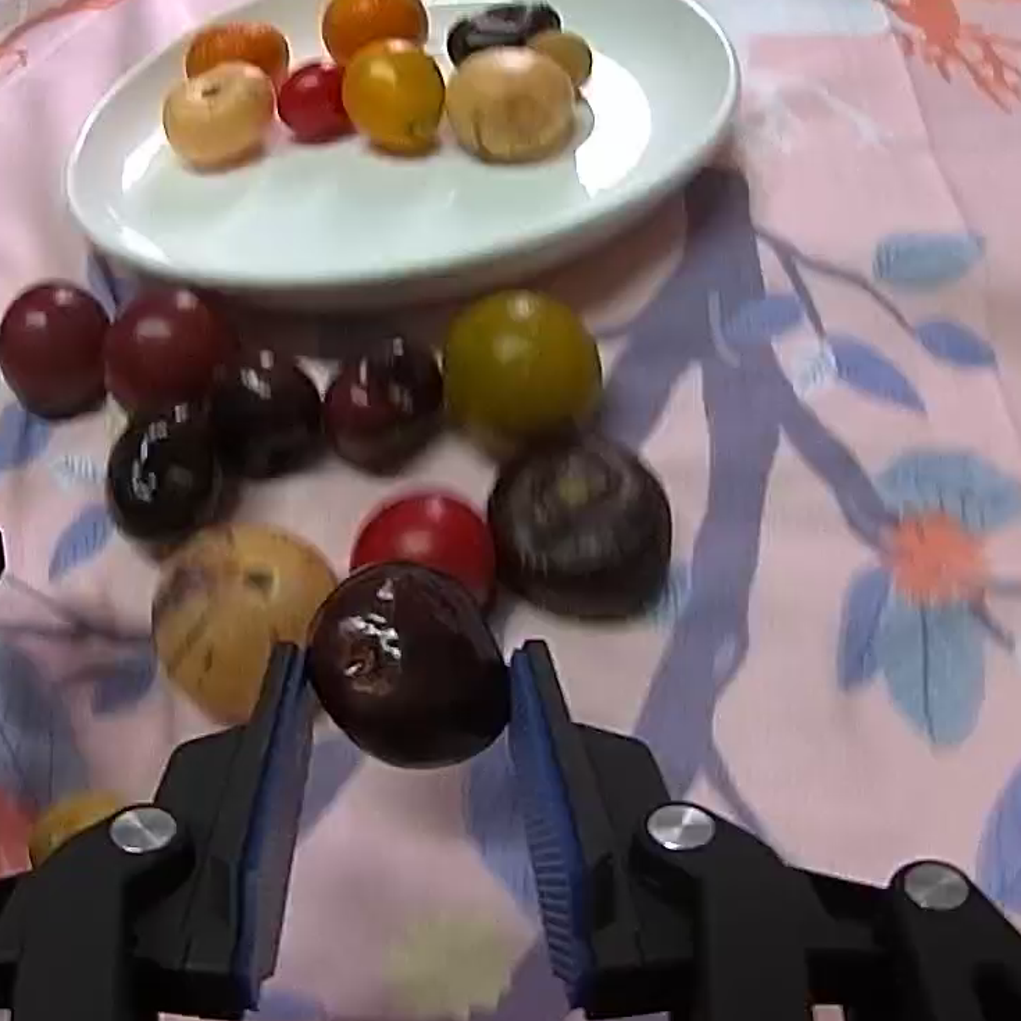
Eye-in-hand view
[request] Picture this frame reflected across its vertical center line. On which side of the tomato near x=422, y=538, left or right, does the tan fruit near x=239, y=614 land?
[reply] right
[request] Rotate the picture 270 degrees clockwise. Does the tan fruit near x=239, y=614 end up below or above the tomato near x=422, y=538?
[reply] below
